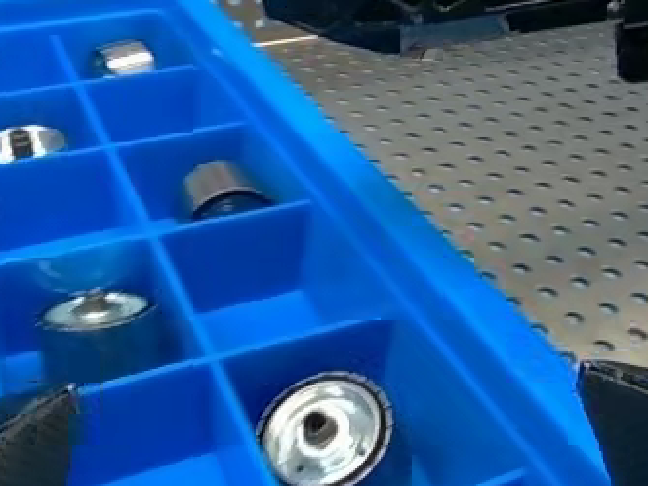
Which is closer to the camera if you compare pixel (617, 223) and pixel (24, 270)? -> Pixel (24, 270) is closest.
Which is closer to the camera if you compare pixel (120, 352) and pixel (639, 239)? -> Pixel (120, 352) is closest.
Which is closer to the camera if you compare pixel (307, 176) and pixel (369, 2)? -> Pixel (369, 2) is closest.
What is the distance between the camera and pixel (241, 100)? Roughly is fine. -> The depth is 28 cm.
In the actual world, pixel (241, 100) is how far from pixel (24, 270)? Roughly is fine. -> Best guess: 10 cm.
What's the straight distance from pixel (307, 176) over to pixel (639, 239)? Roughly is fine. -> 18 cm or so.
